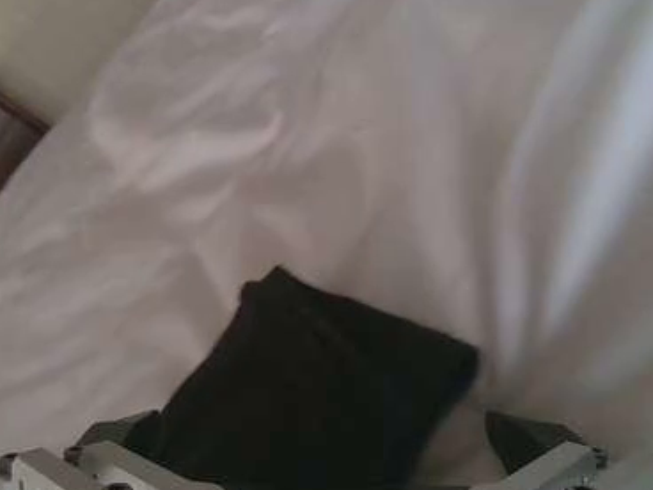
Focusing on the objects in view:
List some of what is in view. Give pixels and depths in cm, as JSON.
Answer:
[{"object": "black fabric", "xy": [316, 377], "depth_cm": 23.1}]

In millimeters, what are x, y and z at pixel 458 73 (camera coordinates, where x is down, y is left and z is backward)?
(-66, -51, -275)

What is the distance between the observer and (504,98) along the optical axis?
0.25 meters

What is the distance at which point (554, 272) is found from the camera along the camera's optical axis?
0.20 meters

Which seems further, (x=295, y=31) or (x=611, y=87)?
(x=295, y=31)

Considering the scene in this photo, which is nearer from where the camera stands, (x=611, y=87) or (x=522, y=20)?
(x=611, y=87)

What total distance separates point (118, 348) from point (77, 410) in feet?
0.15

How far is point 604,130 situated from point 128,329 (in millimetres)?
298

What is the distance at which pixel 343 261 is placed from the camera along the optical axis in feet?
0.90

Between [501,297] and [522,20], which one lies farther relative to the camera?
[522,20]

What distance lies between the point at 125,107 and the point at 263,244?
1.574 feet

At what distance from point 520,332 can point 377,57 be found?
0.19 metres

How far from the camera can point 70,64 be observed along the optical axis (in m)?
3.25

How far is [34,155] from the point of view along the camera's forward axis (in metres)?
1.31

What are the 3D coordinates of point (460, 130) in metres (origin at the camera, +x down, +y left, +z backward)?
(-0.041, -0.048, -0.256)

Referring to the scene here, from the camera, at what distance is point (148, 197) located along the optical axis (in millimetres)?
538

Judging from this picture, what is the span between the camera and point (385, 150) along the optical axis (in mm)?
289

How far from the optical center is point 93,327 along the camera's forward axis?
1.531 ft
